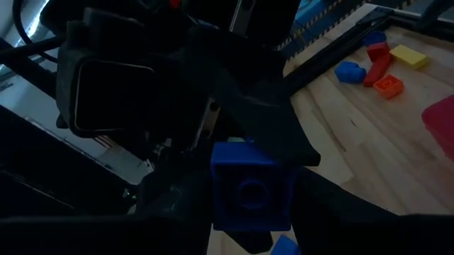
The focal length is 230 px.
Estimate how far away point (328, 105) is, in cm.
48.9
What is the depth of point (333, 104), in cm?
48.1
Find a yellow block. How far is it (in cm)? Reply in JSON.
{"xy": [408, 56], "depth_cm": 41.1}
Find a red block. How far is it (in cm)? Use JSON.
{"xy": [381, 64], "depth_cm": 44.3}
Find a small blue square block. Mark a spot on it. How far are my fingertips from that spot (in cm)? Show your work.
Where the fingertips would meet: pixel (251, 167), depth: about 10.9 cm
Small blue square block: pixel (350, 74), depth: about 46.6 cm
Ahead = object depth - fingertip depth = 46.6 - 10.9 = 35.7 cm
Right of the fingertips: about 23.8 cm
Down from the fingertips: about -13.0 cm
Distance = sqrt(ahead^2 + right^2 + down^2) = sqrt(35.7^2 + 23.8^2 + (-13.0)^2) = 44.8 cm
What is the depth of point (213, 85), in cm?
10.7
